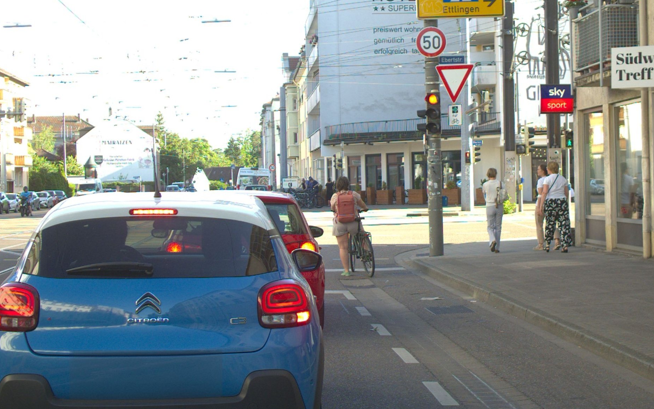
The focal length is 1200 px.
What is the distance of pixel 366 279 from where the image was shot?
65.1 ft

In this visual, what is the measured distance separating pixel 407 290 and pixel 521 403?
29.8 ft

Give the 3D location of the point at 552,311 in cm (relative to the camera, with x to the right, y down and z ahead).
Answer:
(244, 114, 1301)

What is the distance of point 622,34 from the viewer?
62.5 feet

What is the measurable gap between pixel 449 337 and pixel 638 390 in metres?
3.52

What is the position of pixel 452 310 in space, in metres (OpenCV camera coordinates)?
(1.53, 1.28, 14.68)

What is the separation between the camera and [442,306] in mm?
15312

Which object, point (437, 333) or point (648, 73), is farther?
point (648, 73)

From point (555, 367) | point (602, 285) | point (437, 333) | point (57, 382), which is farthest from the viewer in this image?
point (602, 285)

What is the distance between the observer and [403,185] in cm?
7554

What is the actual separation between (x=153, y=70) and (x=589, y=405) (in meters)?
33.8

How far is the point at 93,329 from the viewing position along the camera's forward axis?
553 centimetres

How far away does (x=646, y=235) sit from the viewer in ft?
65.9

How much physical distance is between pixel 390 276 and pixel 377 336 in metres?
7.94

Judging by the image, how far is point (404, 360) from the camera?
10569 millimetres

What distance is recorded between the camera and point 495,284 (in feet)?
54.0

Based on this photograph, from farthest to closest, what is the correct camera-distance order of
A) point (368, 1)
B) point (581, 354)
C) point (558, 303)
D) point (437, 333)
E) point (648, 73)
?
point (368, 1), point (648, 73), point (558, 303), point (437, 333), point (581, 354)

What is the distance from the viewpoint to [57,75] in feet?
135

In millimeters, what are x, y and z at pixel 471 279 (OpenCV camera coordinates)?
(2076, 1074, 17304)

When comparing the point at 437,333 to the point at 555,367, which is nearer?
the point at 555,367

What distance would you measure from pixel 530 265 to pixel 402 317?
18.0 feet

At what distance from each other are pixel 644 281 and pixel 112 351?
11301mm

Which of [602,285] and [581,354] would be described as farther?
[602,285]
